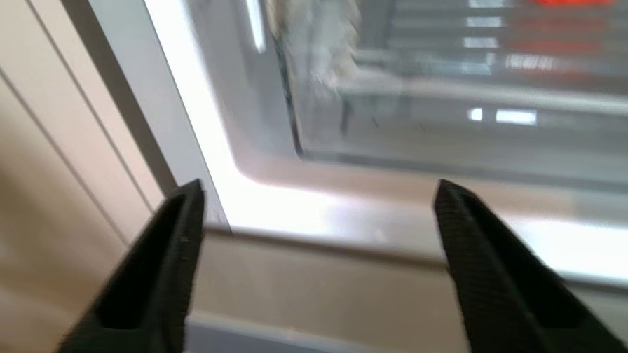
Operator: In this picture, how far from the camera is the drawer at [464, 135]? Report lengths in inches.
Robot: 10.1 inches.
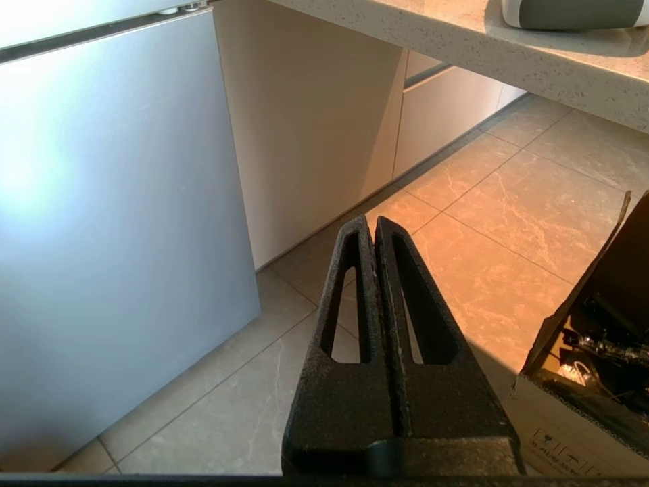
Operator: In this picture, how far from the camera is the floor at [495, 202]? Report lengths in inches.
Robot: 60.7 inches.
